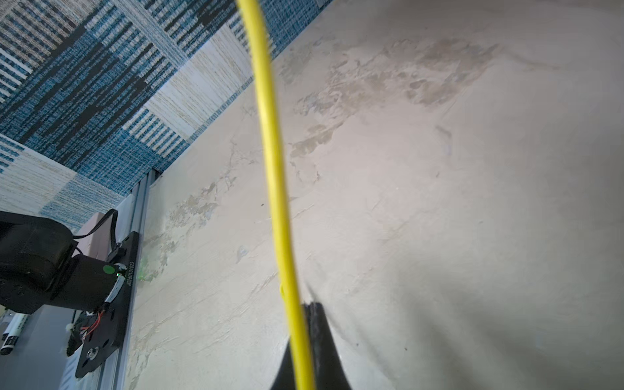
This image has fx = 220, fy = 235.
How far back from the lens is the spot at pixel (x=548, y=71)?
0.165 m.

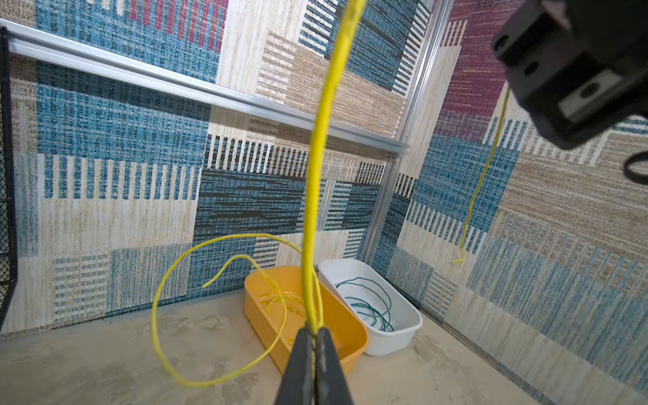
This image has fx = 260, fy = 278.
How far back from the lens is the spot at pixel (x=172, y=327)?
0.452 m.

